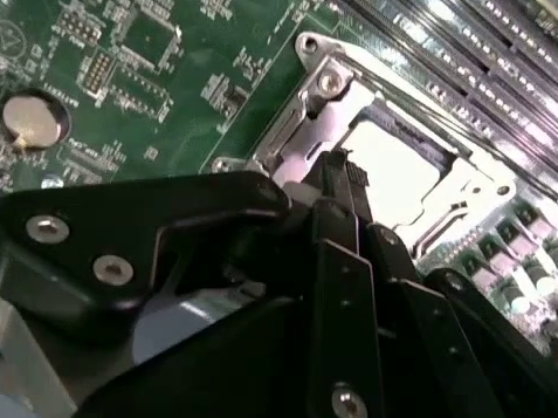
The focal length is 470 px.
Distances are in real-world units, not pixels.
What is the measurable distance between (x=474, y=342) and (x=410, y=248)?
0.09 m

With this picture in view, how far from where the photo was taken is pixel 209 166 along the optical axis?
7.09 inches

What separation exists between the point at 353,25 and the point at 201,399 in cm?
12.6

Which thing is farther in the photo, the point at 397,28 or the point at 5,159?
the point at 5,159

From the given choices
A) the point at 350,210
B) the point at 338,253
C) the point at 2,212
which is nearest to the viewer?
the point at 2,212

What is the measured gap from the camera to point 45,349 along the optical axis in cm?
7.0

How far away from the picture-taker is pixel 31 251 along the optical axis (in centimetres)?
7.0

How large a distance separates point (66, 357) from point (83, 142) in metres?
0.12

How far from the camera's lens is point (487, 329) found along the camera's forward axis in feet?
0.34

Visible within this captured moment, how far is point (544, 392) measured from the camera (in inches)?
3.45

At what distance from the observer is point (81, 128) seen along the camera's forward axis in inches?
6.89

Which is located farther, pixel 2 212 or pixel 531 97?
pixel 531 97

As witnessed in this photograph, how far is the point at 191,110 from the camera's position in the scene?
169mm

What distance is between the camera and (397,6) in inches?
5.67

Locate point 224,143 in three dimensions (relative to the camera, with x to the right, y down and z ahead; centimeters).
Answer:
(-2.0, -2.5, 17.5)

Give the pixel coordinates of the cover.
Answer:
[309, 120]

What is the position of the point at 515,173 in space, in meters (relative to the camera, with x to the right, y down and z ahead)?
(0.091, -0.014, 0.174)

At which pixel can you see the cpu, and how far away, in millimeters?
[391,166], 168 millimeters

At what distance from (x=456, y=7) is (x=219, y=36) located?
78mm
